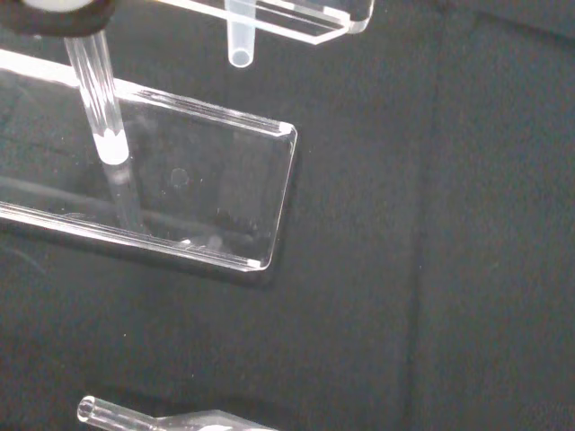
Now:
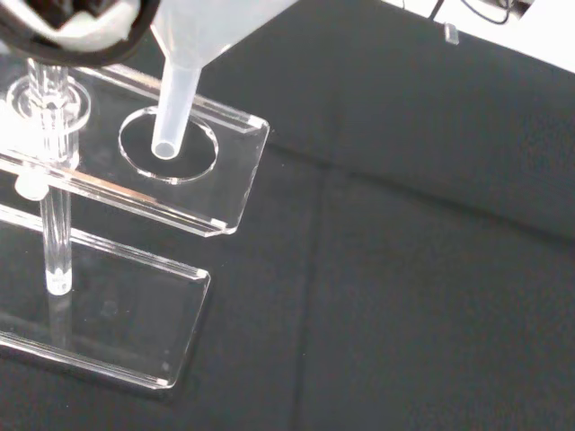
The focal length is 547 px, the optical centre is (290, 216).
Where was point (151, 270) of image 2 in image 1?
[223, 128]
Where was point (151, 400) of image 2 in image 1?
[243, 284]
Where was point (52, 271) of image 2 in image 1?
[100, 133]
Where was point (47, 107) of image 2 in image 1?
out of view
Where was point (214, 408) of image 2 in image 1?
[319, 290]
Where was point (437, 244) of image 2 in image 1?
out of view
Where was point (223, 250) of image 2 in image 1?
[308, 95]
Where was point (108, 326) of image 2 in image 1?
[180, 199]
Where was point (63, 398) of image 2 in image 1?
[139, 287]
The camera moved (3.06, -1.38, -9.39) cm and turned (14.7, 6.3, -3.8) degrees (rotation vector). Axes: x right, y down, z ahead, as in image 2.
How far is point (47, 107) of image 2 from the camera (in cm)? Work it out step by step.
Same point in image 1: out of view, so can't triangulate
Depth ≈ 25.2 cm
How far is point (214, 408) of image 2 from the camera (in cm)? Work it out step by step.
Same point in image 1: (319, 290)
Lens distortion: small
With the camera's turn undone = (319, 290) rotated by (-14.7, -6.3, 3.8) degrees = (248, 442)
Shift in x = 248 - 214 = 34 px
Pixels from centre = 248 - 290 = -42 px
Depth = (focal length · move right - pixels from centre · move ahead) / shift = (547 · 3.06 - (-42) · (-9.39)) / 34 = (1673.82 - 394.38) / 34 = 1279.44 / 34 = 37.6 cm
